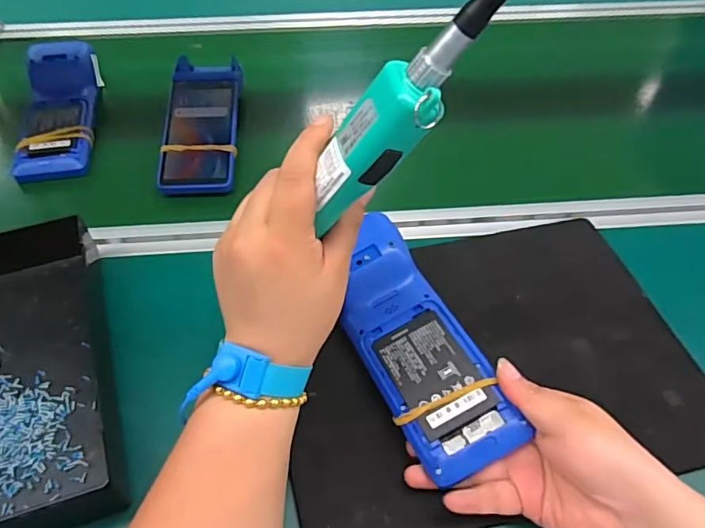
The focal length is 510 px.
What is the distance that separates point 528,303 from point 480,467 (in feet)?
0.597

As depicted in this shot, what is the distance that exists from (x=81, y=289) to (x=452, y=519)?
37.4 centimetres

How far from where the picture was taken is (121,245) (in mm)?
518

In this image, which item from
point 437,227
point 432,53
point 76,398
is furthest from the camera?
point 437,227

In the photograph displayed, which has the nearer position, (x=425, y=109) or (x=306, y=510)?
(x=425, y=109)

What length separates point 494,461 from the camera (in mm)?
359

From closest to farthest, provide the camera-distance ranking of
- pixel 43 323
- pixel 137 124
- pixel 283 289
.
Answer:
pixel 283 289 → pixel 43 323 → pixel 137 124

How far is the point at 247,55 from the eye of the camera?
2.704ft

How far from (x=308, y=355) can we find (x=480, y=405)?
5.20 inches

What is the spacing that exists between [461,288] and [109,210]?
54.5cm

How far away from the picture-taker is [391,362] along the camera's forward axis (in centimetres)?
39.6

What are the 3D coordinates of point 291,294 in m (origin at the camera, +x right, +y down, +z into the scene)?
(-0.035, 0.018, 0.296)

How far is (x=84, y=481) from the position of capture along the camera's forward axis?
0.359 m

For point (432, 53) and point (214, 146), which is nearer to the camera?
point (432, 53)

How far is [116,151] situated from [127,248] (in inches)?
11.17

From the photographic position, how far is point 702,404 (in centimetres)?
42.3

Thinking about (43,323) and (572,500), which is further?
(43,323)

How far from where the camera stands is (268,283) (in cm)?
28.7

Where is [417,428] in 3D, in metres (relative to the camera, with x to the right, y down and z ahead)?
(0.046, 0.117, 0.365)

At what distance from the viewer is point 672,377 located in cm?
43.8

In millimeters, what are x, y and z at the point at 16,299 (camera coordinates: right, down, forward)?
(-307, 32, 451)

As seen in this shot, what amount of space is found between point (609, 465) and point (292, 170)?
0.259 metres

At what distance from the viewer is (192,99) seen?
0.617 metres
